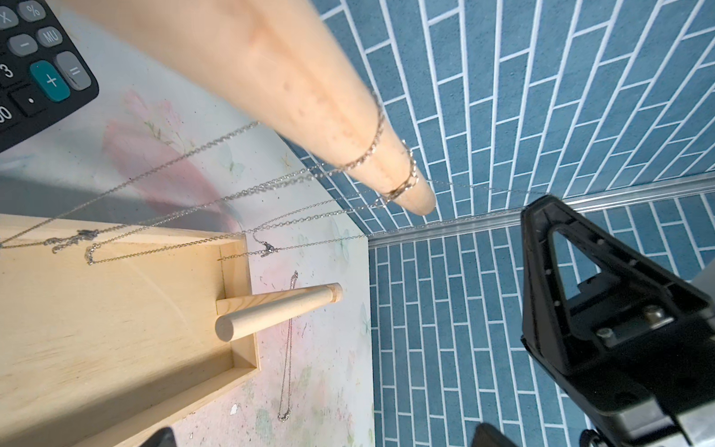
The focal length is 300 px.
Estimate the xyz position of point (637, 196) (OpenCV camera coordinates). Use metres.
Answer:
(0.629, -0.050, 0.773)

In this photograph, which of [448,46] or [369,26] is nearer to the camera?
[369,26]

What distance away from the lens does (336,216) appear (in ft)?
2.335

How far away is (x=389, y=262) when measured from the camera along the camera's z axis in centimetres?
92.5

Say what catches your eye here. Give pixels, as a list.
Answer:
- fine silver necklace (393,189)

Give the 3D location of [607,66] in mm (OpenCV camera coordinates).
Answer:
(339, -197, 483)

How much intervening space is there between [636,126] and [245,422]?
758 millimetres

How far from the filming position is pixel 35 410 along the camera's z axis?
160 millimetres

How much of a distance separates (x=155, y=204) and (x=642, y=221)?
96.7 cm

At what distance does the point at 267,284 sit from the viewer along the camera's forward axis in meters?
0.420

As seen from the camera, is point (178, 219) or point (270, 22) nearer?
point (270, 22)

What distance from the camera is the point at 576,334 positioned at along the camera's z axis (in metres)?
0.165

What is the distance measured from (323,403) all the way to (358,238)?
1.387 ft

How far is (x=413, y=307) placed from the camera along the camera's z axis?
86.0cm

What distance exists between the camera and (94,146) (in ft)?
0.762

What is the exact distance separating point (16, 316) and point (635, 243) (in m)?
1.021

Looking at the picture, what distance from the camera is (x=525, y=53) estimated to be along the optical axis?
1.510 ft

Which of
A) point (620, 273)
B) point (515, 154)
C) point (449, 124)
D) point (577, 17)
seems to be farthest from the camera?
point (515, 154)
